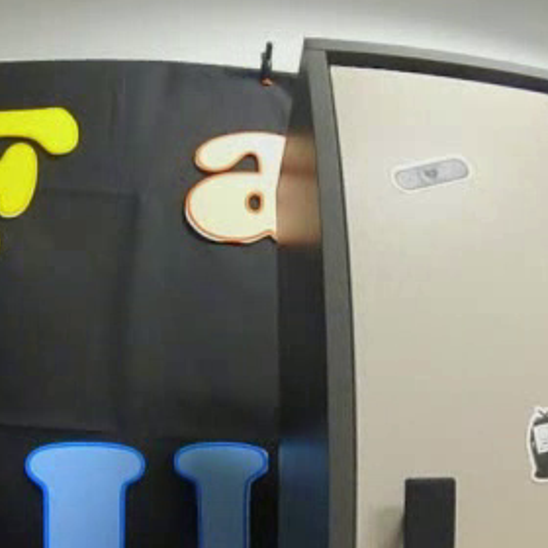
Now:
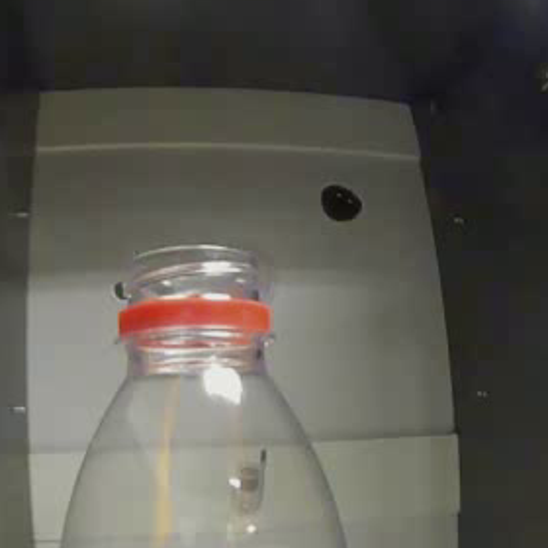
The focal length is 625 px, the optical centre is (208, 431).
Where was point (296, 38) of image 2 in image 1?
hidden
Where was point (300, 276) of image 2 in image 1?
hidden
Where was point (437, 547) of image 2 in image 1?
out of view
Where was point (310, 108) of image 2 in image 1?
hidden
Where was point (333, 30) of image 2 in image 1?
hidden
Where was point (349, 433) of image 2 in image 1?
hidden
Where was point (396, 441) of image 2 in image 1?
out of view
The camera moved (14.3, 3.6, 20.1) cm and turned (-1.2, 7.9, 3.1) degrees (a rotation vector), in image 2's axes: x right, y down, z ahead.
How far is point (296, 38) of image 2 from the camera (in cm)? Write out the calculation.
Same point in image 1: hidden, so can't triangulate
Depth by eye ≈ 40.7 cm
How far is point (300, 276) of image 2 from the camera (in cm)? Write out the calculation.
Same point in image 1: hidden, so can't triangulate
Depth by eye ≈ 50.8 cm
